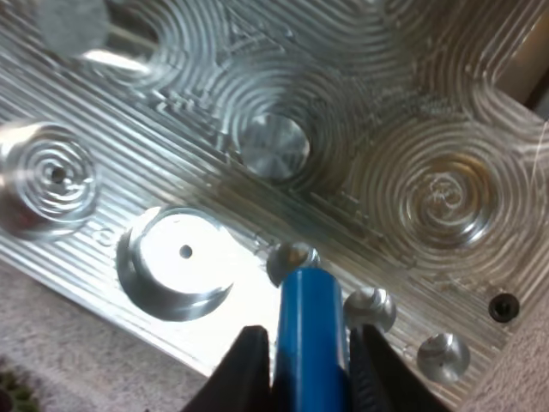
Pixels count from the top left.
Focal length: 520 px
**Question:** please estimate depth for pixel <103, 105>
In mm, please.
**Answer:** 161mm

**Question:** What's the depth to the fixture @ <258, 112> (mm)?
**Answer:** 162mm

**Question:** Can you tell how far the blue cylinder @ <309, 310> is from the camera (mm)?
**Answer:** 115mm

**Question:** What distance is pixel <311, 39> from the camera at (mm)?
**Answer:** 158mm

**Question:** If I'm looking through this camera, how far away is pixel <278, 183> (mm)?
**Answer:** 167mm

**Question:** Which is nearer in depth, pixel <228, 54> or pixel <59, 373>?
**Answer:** Pixel <228, 54>

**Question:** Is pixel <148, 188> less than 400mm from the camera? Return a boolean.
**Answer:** True

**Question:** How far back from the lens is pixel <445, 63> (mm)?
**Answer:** 160mm

